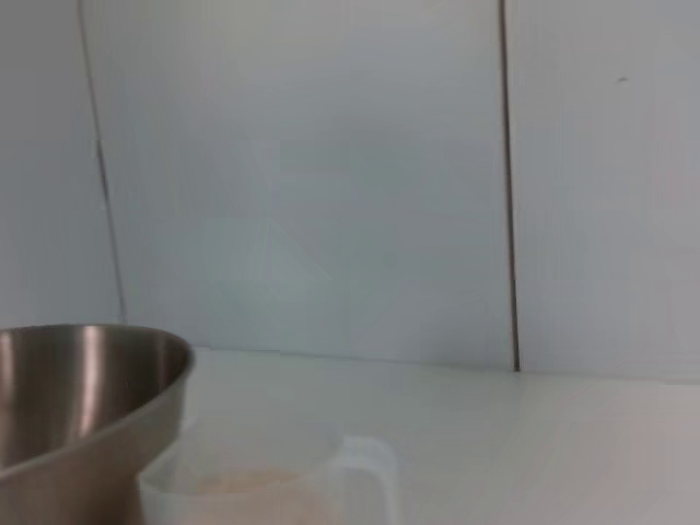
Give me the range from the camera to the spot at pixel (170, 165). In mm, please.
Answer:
About 620 mm from the camera.
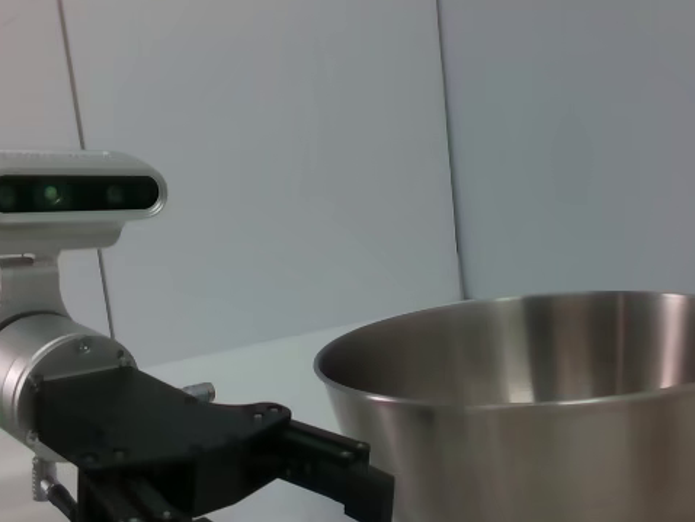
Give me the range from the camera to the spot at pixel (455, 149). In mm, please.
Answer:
About 1004 mm from the camera.
